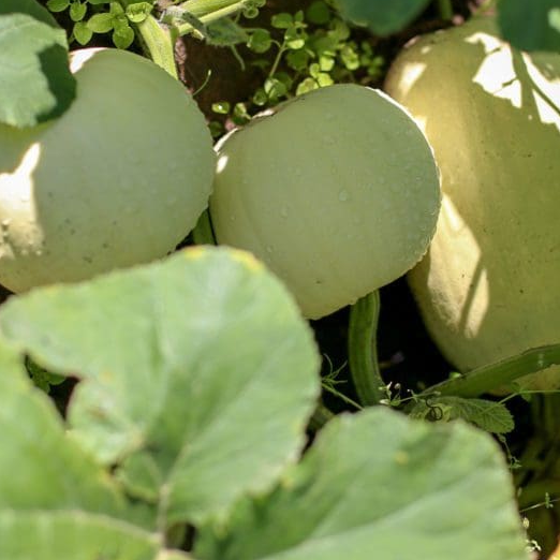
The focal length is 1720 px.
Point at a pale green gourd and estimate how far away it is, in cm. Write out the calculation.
Location: (516, 203)
Opposite edges: (470, 21), (559, 384)
Size in the image = sqrt((559 - 470)**2 + (384 - 21)**2) = 374 px
True size ~ 24.0 cm
Distance from the camera = focal length * true size / size in the image = 1720 * 24.0 / 374 = 110.4 cm
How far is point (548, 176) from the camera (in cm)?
109.7
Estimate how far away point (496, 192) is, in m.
1.09
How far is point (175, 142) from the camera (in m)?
0.96
